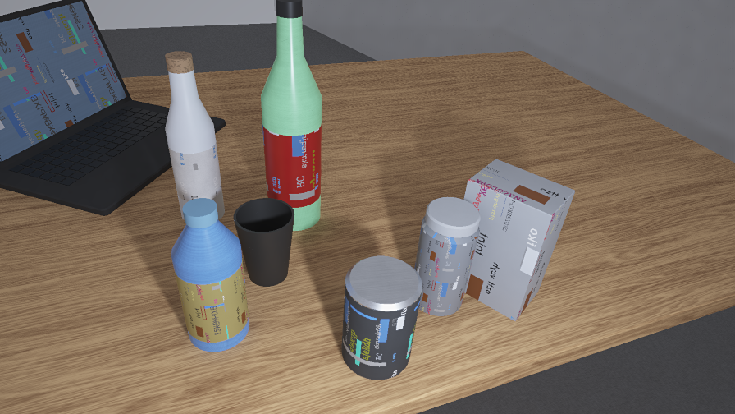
Pixel [139, 144] — depth? Tell me briefly. -> The estimated depth of pixel [139, 144] from the camera is 0.838 m.
The bottle at [210, 278] — depth? Tell me briefly. -> The estimated depth of the bottle at [210, 278] from the camera is 0.459 m.
The jar at [446, 254] — depth? Tell me briefly. -> The estimated depth of the jar at [446, 254] from the camera is 0.517 m.
